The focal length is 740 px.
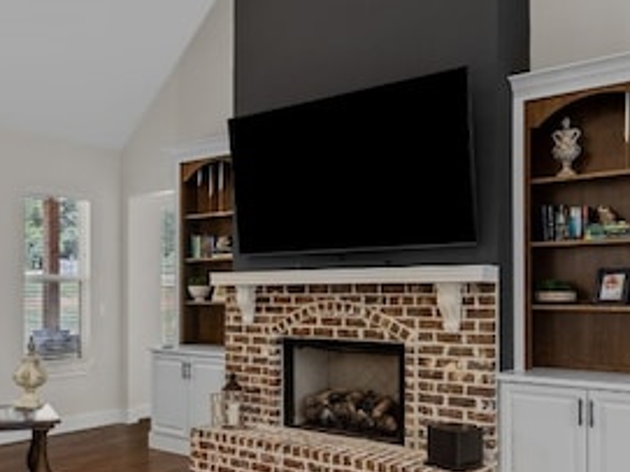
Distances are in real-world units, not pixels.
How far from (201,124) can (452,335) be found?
10.8 feet

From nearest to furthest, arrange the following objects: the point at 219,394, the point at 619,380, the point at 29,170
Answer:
the point at 619,380 → the point at 219,394 → the point at 29,170

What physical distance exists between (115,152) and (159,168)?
54 centimetres

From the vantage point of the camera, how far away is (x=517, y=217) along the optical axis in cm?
446

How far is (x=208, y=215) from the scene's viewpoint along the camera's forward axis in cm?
603

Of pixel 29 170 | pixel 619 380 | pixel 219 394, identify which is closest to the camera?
pixel 619 380

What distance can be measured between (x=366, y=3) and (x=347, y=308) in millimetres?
1972

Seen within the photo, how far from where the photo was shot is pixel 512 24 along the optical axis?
4.59m

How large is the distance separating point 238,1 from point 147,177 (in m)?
2.09

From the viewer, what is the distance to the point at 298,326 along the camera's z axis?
502cm

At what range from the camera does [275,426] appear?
16.5 ft

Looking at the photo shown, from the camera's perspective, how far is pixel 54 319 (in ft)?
21.3

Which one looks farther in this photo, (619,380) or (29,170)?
(29,170)

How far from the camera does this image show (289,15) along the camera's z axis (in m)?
5.28

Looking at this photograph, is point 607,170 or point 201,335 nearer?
point 607,170

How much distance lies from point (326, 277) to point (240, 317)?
0.90 m

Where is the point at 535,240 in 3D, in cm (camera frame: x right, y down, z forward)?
(125, 4, 450)

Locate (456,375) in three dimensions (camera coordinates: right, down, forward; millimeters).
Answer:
(792, 811, 4349)

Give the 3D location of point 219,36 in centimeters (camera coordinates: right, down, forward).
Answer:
(-87, -175, 651)

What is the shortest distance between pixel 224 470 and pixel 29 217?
3.01m

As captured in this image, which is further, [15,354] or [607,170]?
[15,354]

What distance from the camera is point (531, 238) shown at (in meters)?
4.48

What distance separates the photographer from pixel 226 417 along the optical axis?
504 centimetres
